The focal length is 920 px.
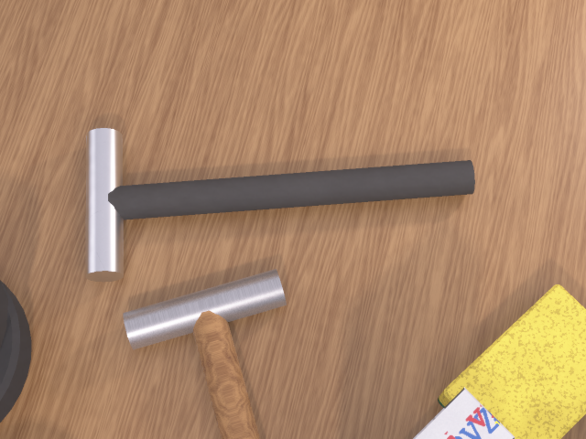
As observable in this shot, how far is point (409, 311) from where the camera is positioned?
25.75 inches

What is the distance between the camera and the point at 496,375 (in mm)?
603

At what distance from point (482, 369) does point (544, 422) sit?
51 millimetres

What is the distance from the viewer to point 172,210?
66.4cm

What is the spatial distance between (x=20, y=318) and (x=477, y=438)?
0.332 metres

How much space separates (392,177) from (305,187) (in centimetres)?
6.3

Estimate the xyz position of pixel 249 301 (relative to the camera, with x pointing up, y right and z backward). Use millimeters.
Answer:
(-56, -30, -633)

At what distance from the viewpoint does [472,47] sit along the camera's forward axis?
72.7cm

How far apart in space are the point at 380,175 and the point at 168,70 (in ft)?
0.627

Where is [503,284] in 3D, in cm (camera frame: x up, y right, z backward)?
(-4.7, 15.0, -65.9)

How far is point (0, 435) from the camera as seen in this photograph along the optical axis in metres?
0.629

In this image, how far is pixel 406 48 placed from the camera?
2.387 ft

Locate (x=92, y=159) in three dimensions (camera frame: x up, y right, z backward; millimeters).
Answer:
(44, -146, -672)

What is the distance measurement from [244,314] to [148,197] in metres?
0.109

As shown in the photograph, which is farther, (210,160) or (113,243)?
(210,160)

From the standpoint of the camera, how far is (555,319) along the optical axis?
61.5 centimetres

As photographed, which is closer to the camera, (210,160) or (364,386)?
(364,386)

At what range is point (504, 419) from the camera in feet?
1.946

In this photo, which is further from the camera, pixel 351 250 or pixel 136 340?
pixel 351 250

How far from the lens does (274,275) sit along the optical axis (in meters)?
0.639

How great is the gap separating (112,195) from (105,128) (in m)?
0.053
